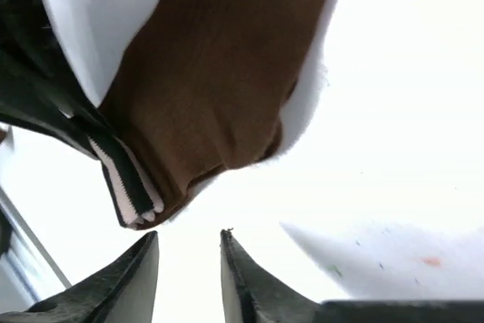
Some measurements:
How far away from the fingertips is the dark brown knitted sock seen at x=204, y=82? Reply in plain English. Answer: The gap between the jaw tips and the dark brown knitted sock seen at x=204, y=82 is about 74 millimetres.
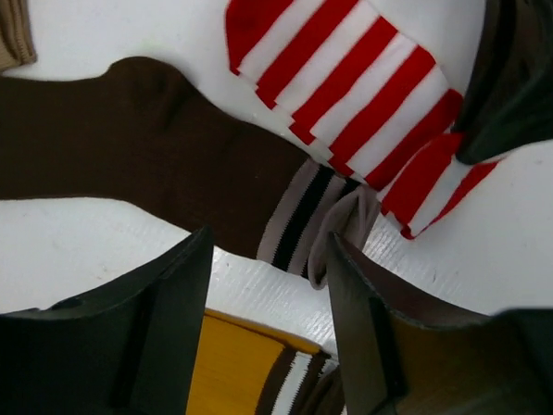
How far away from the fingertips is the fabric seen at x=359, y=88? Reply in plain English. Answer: The gap between the jaw tips and the fabric seen at x=359, y=88 is about 118 millimetres.
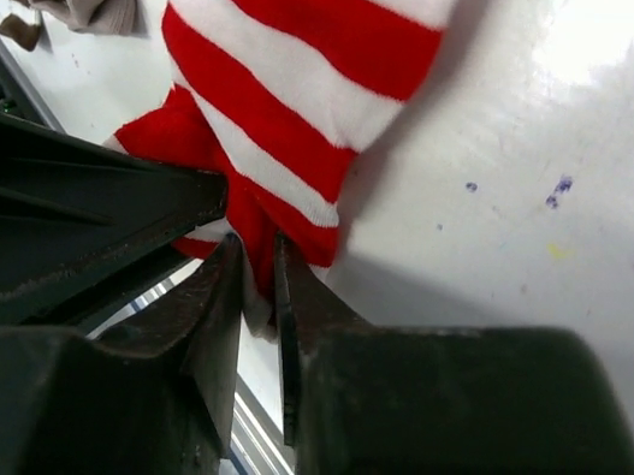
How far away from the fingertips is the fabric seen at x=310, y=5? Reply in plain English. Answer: The gap between the jaw tips and the fabric seen at x=310, y=5 is about 79 millimetres.
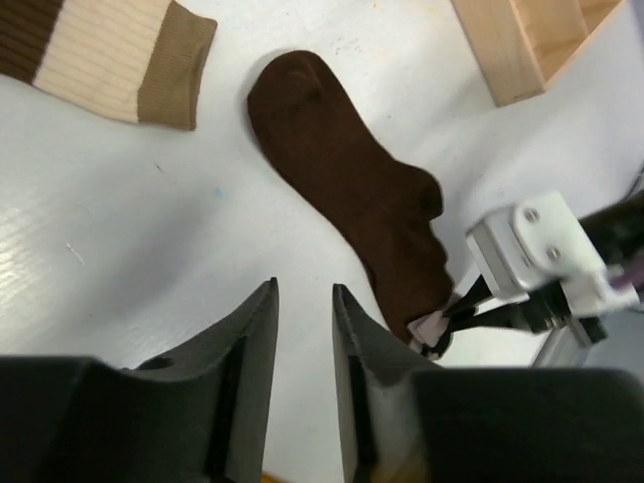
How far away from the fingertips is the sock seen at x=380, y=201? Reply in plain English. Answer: The gap between the jaw tips and the sock seen at x=380, y=201 is about 184 millimetres.
